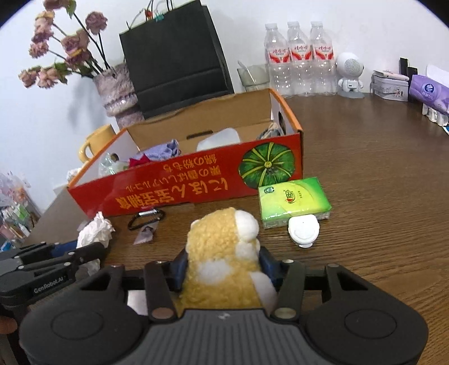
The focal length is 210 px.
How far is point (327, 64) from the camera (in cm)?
42.4
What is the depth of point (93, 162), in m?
0.318
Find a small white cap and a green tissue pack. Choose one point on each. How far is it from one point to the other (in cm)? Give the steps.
Small white cap: pixel (304, 232), depth ≈ 17.2 cm
Green tissue pack: pixel (293, 201), depth ≈ 19.2 cm
Offset in the image plane ≈ 2.7 cm
Depth offset = 19.2 - 17.2 = 2.0 cm
Distance = sqrt(offset in the image plane^2 + depth offset^2) = sqrt(2.7^2 + 2.0^2) = 3.4 cm
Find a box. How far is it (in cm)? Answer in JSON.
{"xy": [182, 194], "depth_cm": 24.6}
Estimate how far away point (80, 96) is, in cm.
61.8
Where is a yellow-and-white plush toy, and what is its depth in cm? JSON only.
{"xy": [219, 247], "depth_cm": 11.2}
